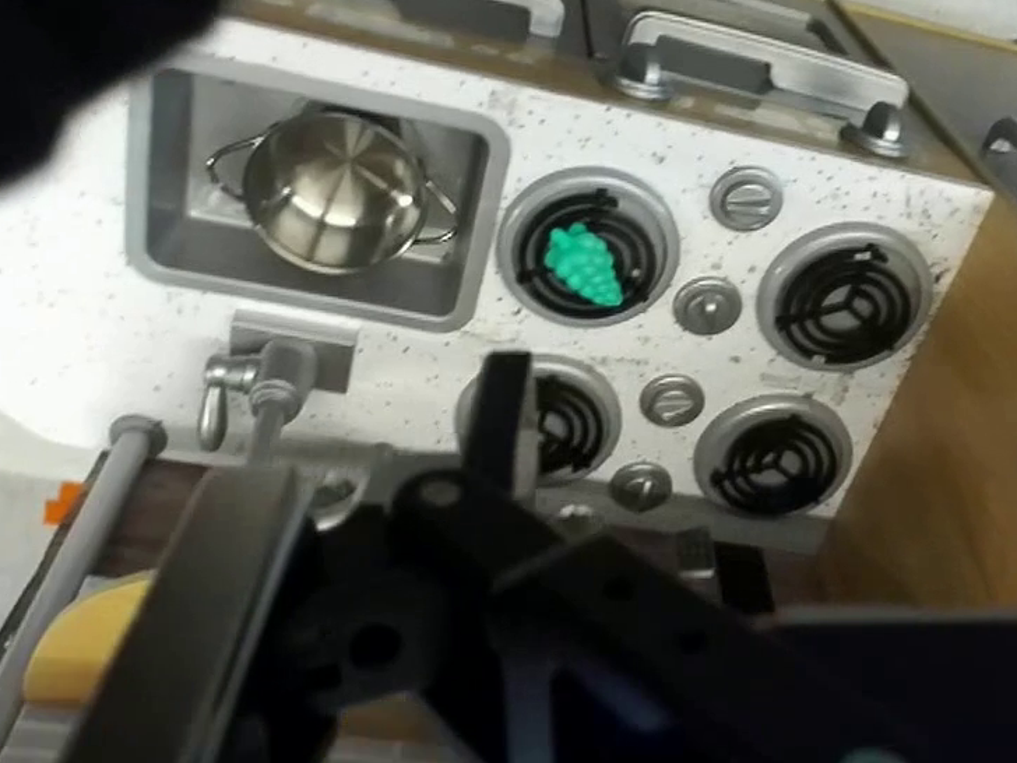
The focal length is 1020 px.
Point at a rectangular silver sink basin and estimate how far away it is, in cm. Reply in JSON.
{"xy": [207, 102], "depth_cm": 73.6}
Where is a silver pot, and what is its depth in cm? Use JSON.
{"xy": [337, 193], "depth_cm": 74.0}
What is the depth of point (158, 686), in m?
0.080
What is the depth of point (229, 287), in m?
0.750
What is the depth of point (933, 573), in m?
0.730
